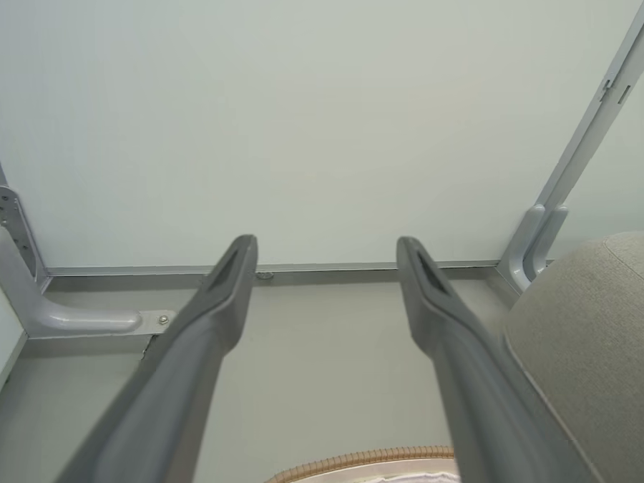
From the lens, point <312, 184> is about 24 inches away.
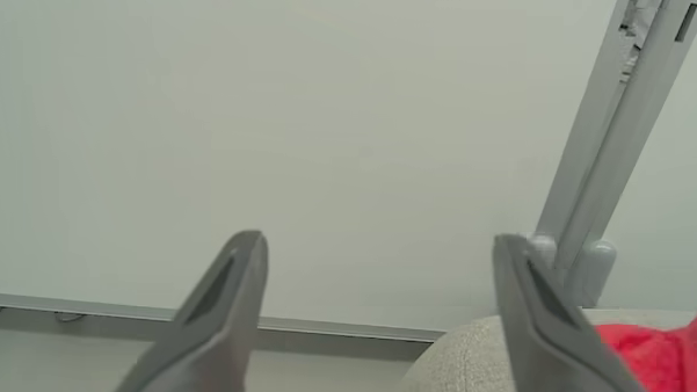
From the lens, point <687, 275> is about 26 inches away.
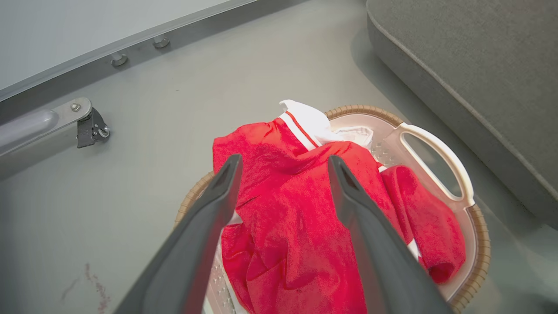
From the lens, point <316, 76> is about 19 inches away.
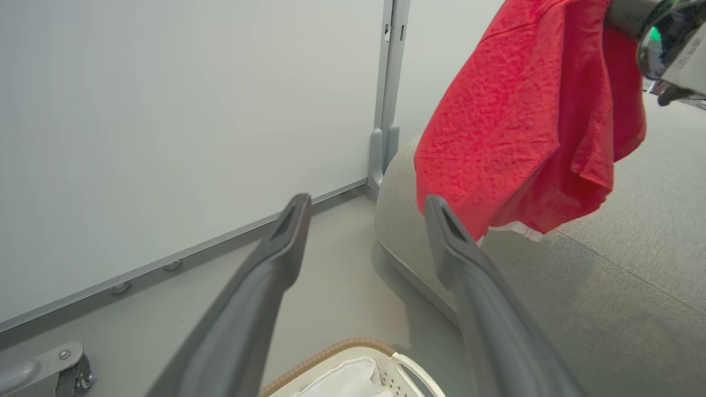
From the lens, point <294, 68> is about 23 inches away.
